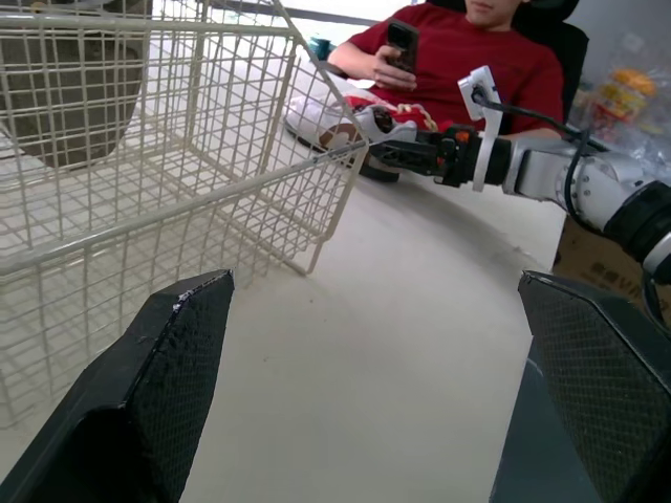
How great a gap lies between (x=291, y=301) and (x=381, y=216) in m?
0.166

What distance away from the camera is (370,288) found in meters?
0.326

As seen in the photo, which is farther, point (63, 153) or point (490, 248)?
point (490, 248)

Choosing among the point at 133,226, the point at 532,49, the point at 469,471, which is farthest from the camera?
the point at 532,49

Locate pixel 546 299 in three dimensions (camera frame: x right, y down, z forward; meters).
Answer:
(0.044, 0.010, 0.088)

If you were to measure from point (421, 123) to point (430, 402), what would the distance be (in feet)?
1.158

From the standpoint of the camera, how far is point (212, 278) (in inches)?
3.48

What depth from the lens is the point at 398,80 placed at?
83.0cm

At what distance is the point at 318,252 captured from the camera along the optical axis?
0.981 ft

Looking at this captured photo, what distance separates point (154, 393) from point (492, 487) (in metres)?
0.230

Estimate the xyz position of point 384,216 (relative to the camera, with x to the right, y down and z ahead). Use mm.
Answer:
(45, -35, 420)

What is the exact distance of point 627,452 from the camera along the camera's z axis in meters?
0.064

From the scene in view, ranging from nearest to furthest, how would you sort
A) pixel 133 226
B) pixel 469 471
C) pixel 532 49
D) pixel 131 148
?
pixel 133 226 → pixel 469 471 → pixel 131 148 → pixel 532 49

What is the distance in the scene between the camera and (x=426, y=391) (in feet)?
0.867

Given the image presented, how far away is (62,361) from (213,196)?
0.394 feet

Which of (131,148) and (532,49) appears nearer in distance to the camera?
(131,148)

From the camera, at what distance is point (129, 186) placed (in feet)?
1.029

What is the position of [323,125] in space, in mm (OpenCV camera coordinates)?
(-18, -139, 459)

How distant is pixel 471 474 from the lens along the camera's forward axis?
230 mm

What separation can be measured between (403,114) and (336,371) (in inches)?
13.92

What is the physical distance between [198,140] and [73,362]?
20.8 centimetres

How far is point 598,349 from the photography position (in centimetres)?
7.1

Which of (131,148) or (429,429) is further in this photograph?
(131,148)
